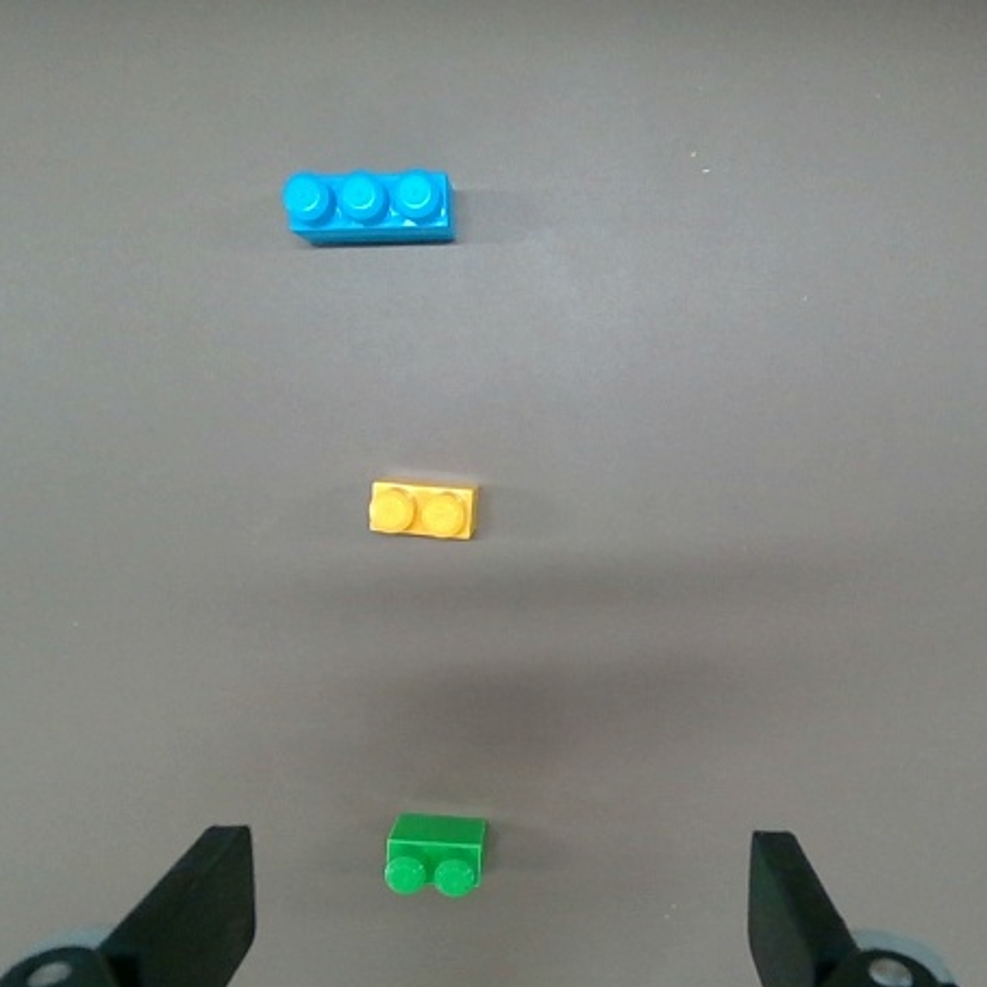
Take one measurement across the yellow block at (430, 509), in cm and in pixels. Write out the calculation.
True size ≈ 6.4 cm
Edges: (370, 507), (474, 512)
Size in pixels = √((474 - 370)² + (512 - 507)²) = 104 px
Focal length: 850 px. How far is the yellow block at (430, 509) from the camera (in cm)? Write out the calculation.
Depth = focal length × true size / size in pixels = 850 × 6.4 / 104 = 52.3 cm
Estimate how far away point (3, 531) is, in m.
0.562
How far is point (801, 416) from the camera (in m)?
0.553
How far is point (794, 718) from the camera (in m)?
0.585
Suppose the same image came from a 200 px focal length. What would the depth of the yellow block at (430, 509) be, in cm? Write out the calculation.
Depth = focal length × true size / size in pixels = 200 × 6.4 / 104 = 12.3 cm
